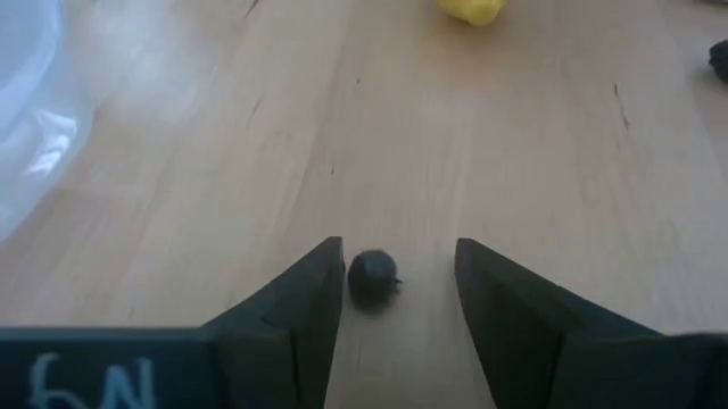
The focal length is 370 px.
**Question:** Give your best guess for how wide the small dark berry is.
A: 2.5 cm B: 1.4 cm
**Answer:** B

